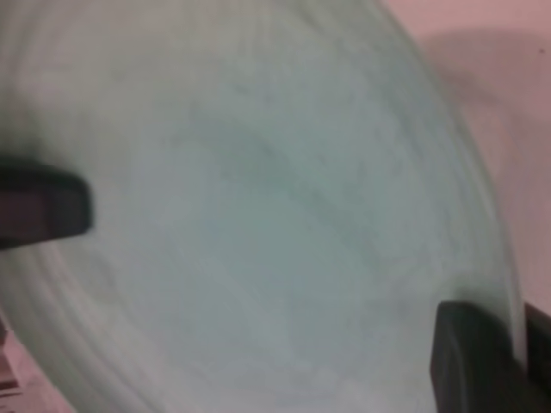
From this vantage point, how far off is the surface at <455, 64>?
The depth is 21.8 cm.
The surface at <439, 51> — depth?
Maybe 22.4 cm.
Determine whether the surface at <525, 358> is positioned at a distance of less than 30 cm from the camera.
yes
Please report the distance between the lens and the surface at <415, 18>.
The depth is 23.5 cm.
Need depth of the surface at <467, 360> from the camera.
I'd estimate 9.8 cm.
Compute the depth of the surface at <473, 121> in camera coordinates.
About 21.4 cm from the camera.
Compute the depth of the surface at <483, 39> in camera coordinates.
The camera is 21.0 cm from the surface at <483, 39>.
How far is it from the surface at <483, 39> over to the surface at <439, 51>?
roughly 1.9 cm
